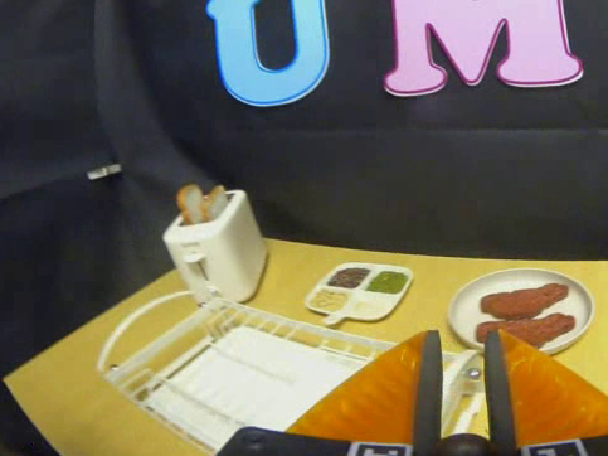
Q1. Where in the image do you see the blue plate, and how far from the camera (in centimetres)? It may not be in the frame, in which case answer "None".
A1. None

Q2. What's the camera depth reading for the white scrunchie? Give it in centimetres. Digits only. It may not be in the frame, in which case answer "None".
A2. None

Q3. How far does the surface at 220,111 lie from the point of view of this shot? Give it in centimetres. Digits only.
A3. 86.1

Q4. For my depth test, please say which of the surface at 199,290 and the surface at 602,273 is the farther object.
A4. surface at 199,290

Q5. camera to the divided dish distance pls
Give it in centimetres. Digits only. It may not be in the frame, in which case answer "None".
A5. 64.7

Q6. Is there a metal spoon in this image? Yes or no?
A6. No.

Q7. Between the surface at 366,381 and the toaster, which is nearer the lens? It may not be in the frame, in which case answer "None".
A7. surface at 366,381

